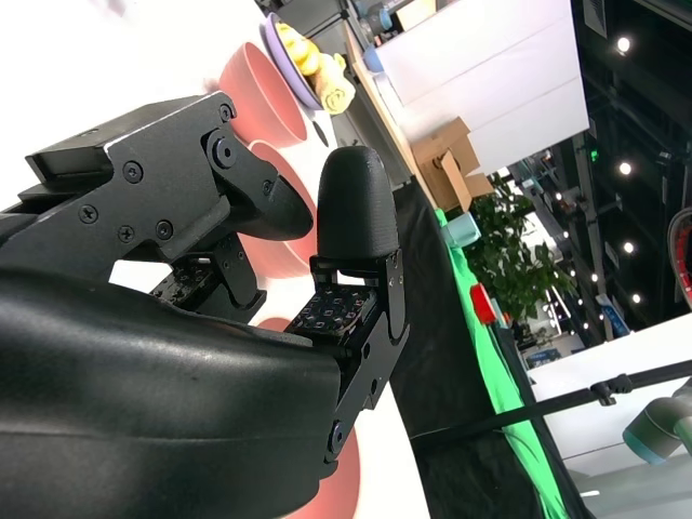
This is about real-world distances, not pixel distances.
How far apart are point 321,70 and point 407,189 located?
507 millimetres

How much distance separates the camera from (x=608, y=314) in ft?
13.503

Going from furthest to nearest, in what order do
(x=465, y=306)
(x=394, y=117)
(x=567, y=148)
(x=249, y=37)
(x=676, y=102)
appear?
(x=567, y=148) > (x=676, y=102) > (x=394, y=117) > (x=465, y=306) > (x=249, y=37)

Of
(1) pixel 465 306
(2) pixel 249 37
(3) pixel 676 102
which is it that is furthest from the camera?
(3) pixel 676 102

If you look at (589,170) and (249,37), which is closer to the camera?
(249,37)

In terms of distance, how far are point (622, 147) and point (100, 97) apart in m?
4.331

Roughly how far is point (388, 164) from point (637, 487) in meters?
1.583

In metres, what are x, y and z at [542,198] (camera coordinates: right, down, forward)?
(1.897, -0.627, 4.171)

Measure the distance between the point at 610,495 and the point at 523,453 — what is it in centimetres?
86.8

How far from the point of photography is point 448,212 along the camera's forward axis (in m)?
2.355

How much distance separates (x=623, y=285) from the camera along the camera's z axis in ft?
13.276

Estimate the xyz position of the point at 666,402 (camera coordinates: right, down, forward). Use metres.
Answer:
(0.781, 0.346, 1.037)

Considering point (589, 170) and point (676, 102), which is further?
point (589, 170)

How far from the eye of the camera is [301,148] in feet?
2.187

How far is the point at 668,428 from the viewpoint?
1011mm

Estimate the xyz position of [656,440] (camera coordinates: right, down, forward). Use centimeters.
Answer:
(76.0, 44.1, 104.1)

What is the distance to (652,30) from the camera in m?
3.118

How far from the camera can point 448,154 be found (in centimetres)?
219.0

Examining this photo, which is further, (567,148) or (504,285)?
(567,148)

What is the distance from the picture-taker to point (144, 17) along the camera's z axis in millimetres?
416

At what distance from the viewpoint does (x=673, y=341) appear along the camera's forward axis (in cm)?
160.6

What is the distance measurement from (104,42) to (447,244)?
903mm

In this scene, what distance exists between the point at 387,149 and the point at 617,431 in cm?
149.5
